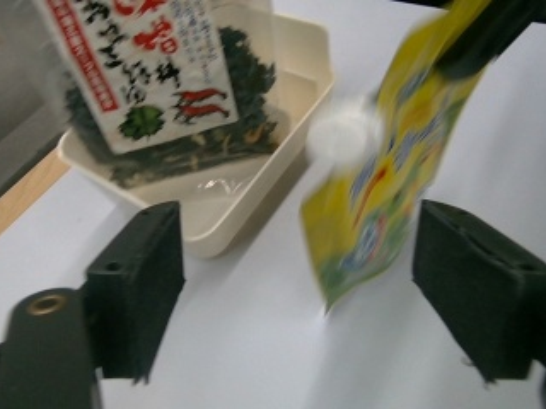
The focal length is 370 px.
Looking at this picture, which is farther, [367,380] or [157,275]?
[367,380]

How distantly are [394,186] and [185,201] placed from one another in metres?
0.21

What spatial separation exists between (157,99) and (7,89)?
5.685 feet

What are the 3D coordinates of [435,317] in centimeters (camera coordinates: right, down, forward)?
(11.9, 8.3, 27.4)

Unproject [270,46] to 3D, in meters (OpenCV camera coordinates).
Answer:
(-0.002, -0.116, 0.271)

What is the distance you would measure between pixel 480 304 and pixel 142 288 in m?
0.07

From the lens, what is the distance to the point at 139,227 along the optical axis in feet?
0.28

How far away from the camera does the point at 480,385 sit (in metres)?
0.25

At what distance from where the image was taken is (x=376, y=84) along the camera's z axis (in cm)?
41.9

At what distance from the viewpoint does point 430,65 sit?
163 millimetres

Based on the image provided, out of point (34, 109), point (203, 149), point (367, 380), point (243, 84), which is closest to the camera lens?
point (367, 380)

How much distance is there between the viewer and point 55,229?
357 mm

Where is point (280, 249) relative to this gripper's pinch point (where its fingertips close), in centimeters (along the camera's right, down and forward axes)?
(0.1, 3.1, 20.4)

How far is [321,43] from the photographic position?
350 mm

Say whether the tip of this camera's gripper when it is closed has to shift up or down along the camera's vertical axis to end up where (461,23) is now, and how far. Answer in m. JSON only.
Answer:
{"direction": "up", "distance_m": 0.084}

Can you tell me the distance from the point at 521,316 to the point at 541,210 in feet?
0.98

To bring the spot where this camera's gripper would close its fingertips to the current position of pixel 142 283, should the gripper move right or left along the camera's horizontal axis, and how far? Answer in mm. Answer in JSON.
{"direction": "left", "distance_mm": 31}

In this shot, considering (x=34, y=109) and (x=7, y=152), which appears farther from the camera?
(x=34, y=109)

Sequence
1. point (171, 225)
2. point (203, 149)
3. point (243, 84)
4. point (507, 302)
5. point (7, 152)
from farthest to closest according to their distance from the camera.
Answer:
point (7, 152)
point (203, 149)
point (243, 84)
point (171, 225)
point (507, 302)

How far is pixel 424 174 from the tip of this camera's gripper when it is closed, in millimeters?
144

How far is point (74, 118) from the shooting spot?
0.864 ft

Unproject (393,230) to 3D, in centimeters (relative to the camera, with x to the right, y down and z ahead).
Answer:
(7.8, 1.7, 24.4)

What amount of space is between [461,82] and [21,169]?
4.865 feet

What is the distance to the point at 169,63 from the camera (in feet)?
0.82

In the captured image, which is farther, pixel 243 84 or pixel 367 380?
pixel 243 84

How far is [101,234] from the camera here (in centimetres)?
34.7

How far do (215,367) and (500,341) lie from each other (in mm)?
237
